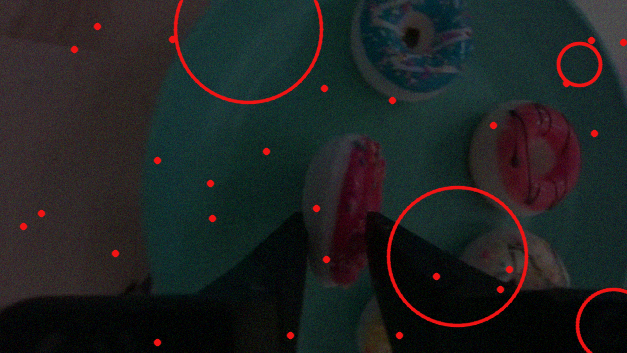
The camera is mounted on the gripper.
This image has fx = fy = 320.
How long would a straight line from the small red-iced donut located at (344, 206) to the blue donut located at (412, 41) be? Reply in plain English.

Close to 0.071 m.

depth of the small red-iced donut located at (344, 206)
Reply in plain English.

About 0.093 m from the camera.

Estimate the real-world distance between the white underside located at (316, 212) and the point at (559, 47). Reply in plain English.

0.129 m

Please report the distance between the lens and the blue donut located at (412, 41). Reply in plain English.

Approximately 0.119 m.

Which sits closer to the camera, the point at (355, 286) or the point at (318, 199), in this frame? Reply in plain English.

The point at (318, 199) is nearer.

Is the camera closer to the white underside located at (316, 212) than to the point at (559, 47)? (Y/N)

Y

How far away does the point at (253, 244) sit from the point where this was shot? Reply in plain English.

About 0.124 m.

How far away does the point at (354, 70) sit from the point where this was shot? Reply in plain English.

Estimated at 0.128 m.

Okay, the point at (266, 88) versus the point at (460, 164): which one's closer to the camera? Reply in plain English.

The point at (266, 88) is in front.

